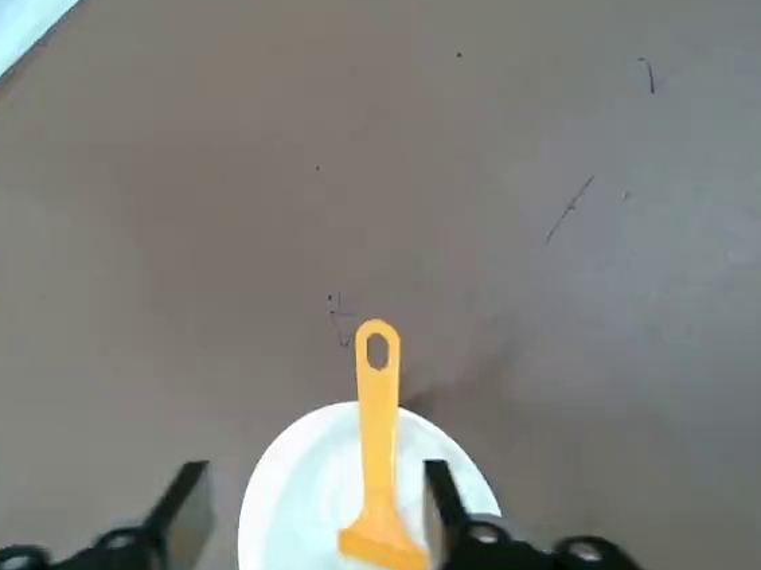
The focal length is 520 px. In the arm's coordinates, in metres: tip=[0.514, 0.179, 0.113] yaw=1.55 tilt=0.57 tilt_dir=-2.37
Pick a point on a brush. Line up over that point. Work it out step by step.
Brush: at (383, 563)
Where the gripper would land: (402, 464)
Offset right in the picture ≈ -0.016 m
Offset up in the picture ≈ -0.044 m
Picture right, in the arm's axes = (cos(yaw), sin(yaw)) = (cos(1.55), sin(1.55)) = (0.021, 1.000)
Picture up, in the arm's axes = (-sin(yaw), cos(yaw)) = (-1.000, 0.021)
Move = offset right * picture right + offset up * picture up = -0.016 * (0.021, 1.000) + (-0.044) * (-1.000, 0.021) = (0.044, -0.017) m
New position = tip + move = (0.514, 0.179) + (0.044, -0.017) = (0.558, 0.162) m
Length of the move = sqrt(0.044^2 + (-0.017)^2) = 0.047 m
Lined up before moving (within 0.02 m)? 0.047 >= 0.02, so no
